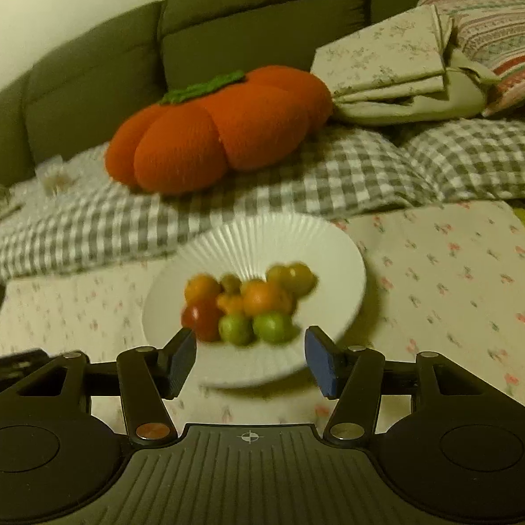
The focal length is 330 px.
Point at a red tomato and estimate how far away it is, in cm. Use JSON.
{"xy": [202, 315], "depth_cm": 27.9}
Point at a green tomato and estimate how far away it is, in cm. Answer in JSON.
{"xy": [234, 327], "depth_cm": 26.8}
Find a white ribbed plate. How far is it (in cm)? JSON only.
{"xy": [246, 245], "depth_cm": 37.3}
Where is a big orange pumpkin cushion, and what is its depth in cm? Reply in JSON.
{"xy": [173, 149], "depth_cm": 38.7}
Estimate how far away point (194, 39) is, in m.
0.770
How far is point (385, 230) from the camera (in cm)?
34.5
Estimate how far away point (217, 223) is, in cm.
41.6
